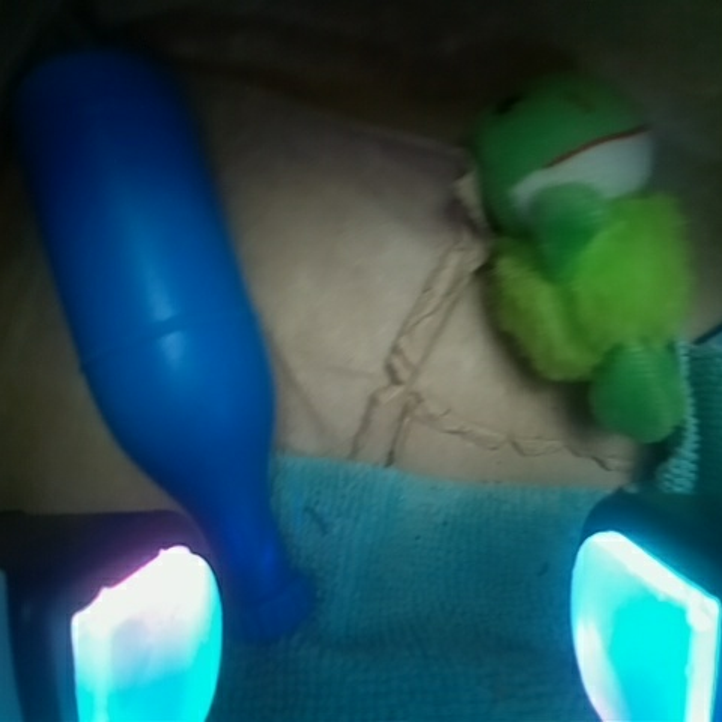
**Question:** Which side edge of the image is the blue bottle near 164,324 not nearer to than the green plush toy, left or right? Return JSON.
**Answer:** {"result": "right"}

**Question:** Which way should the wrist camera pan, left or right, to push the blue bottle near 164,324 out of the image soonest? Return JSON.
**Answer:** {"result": "right"}

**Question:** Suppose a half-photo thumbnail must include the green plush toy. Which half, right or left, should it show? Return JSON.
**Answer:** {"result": "right"}

